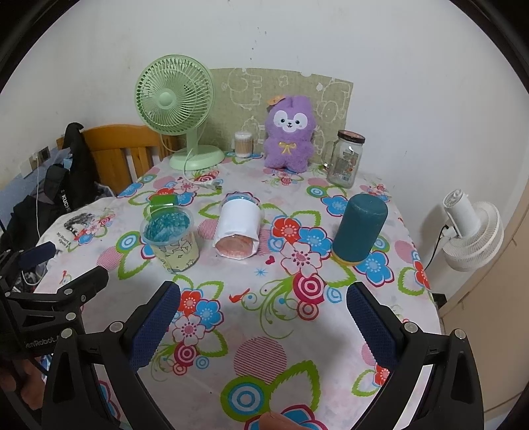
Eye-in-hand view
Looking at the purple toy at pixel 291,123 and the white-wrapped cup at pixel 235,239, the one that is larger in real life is the purple toy.
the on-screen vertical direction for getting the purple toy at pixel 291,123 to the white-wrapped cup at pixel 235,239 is down
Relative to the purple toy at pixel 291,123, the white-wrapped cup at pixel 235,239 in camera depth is closer.
